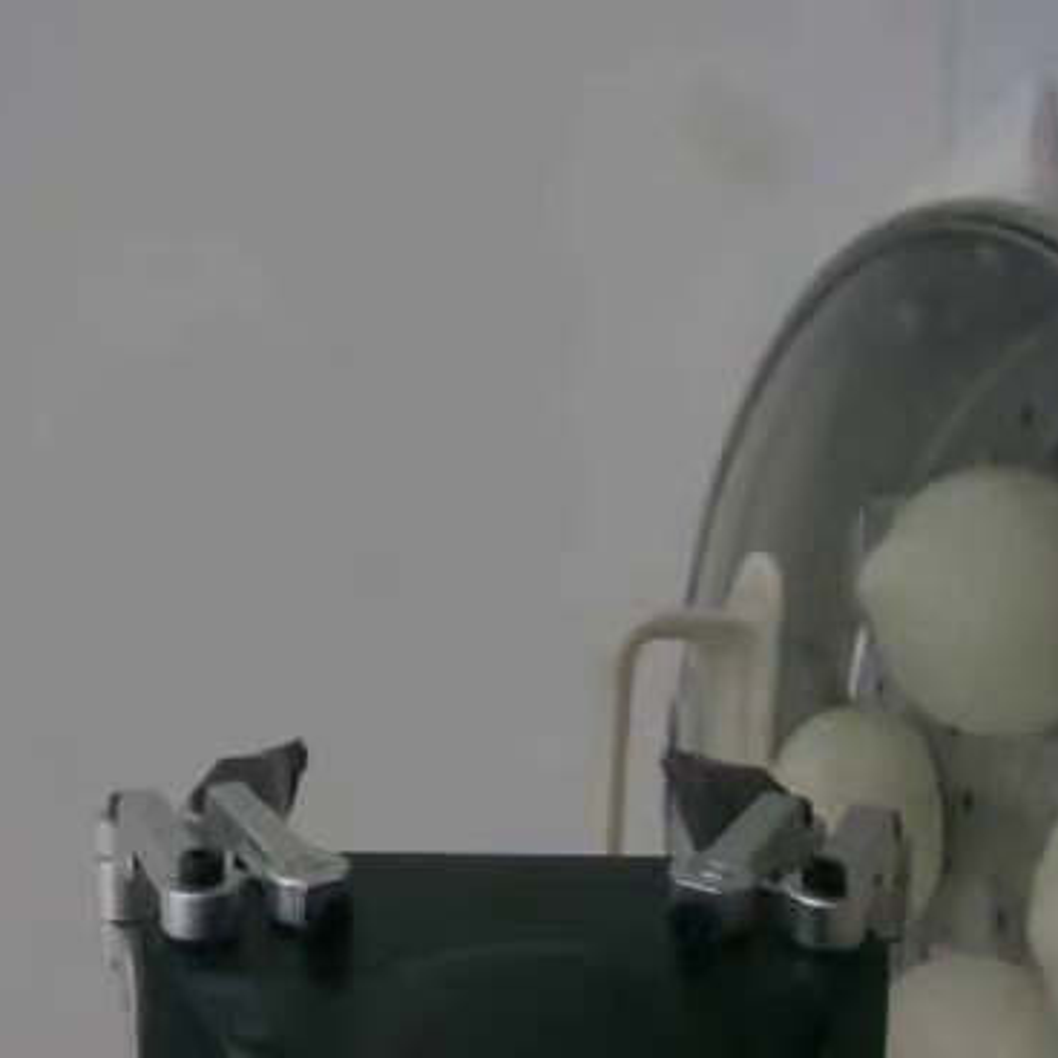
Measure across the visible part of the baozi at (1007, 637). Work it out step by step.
True size ≈ 8.0 cm
Edge pixels: (946, 475), (1042, 727)
Apparent size = √((1042 − 946)² + (727 − 475)²) = 270 px
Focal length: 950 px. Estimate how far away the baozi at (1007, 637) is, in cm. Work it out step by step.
Depth = focal length × true size ÷ apparent size = 950 × 8.0 ÷ 270 = 28.1 cm
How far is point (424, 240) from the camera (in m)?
0.579
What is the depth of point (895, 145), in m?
0.596
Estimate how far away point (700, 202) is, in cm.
58.8
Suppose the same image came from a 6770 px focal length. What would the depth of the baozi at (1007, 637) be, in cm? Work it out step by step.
Depth = focal length × true size ÷ apparent size = 6770 × 8.0 ÷ 270 = 200.6 cm
